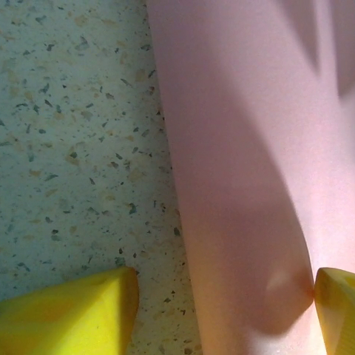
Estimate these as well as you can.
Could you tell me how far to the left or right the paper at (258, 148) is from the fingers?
right by 1.1cm
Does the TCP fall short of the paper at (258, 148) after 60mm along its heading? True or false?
false
